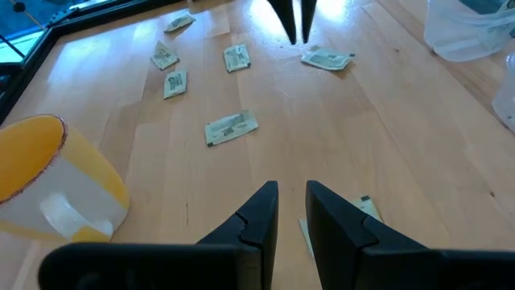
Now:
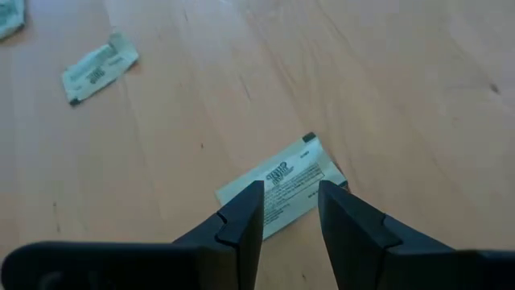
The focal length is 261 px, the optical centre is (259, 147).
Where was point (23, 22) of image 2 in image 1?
[185, 89]
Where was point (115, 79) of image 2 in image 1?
[239, 136]
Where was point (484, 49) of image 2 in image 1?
[487, 169]
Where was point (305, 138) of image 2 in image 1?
[362, 198]
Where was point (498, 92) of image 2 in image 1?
[494, 197]
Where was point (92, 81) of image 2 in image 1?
[225, 134]
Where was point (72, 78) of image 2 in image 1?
[212, 129]
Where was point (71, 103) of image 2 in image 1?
[208, 145]
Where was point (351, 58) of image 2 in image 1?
[398, 156]
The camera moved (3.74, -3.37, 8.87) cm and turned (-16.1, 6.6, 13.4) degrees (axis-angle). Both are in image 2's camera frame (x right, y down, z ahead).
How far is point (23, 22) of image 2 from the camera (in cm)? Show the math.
Match in image 1: (185, 89)
Lens distortion: small
Without the rotation = (185, 89) rotated by (16.1, -6.6, -13.4) degrees = (119, 27)
Disparity in x = 119 - 23 = 96 px
Pixels from centre = 119 - 259 = -140 px
Depth = (focal length * move right - pixels from centre * move ahead) / disparity = (261 * 3.74 - (-140) * 8.87) / 96 = (976.14 - (-1241.8)) / 96 = 2217.94 / 96 = 23.1 cm
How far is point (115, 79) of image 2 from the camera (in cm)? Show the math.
Match in image 1: (239, 136)
Lens distortion: small
Without the rotation = (239, 136) rotated by (16.1, -6.6, -13.4) degrees = (195, 69)
Disparity in x = 195 - 115 = 80 px
Pixels from centre = 195 - 259 = -64 px
Depth = (focal length * move right - pixels from centre * move ahead) / disparity = (261 * 3.74 - (-64) * 8.87) / 80 = (976.14 - (-567.68)) / 80 = 1543.82 / 80 = 19.3 cm
